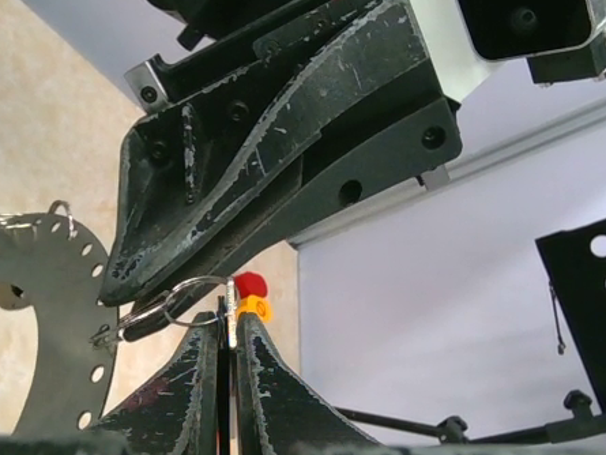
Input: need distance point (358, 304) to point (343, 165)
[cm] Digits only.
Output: 87.9
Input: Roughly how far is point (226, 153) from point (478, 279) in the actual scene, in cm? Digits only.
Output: 82.1
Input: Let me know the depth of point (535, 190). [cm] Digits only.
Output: 97.5
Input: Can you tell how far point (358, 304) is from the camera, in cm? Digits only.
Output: 104.1
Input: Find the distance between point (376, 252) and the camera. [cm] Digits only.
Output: 107.9
